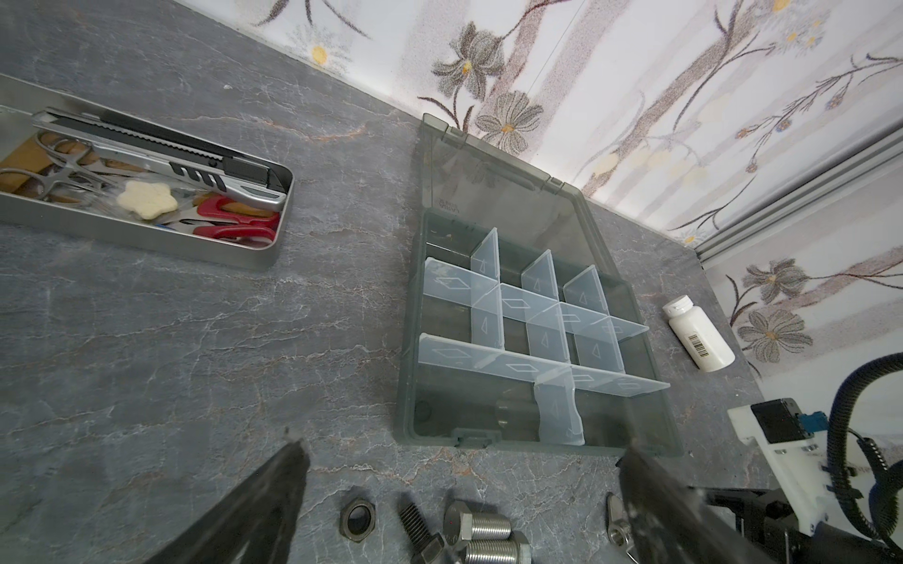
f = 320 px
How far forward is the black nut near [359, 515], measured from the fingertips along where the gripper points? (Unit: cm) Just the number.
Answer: 5.7
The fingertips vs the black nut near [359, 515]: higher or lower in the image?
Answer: higher
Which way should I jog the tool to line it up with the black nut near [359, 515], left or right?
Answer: left
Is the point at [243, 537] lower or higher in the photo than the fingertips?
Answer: lower
